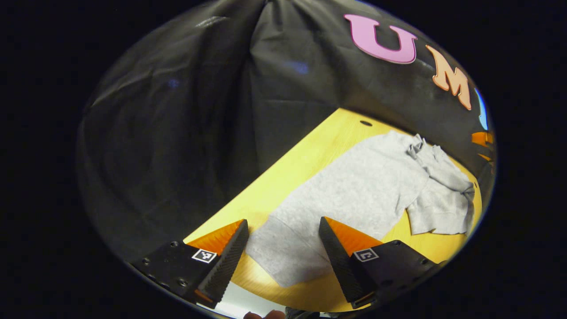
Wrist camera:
**Question:** Distance of the garment at (359, 185) from camera < 0.5 meters? Yes or no?
**Answer:** Yes.

**Question:** What distance is the spot at pixel (165, 129) from the camera at? Use m. Tell me briefly.
**Answer:** The camera is separated from the spot at pixel (165, 129) by 0.259 meters.

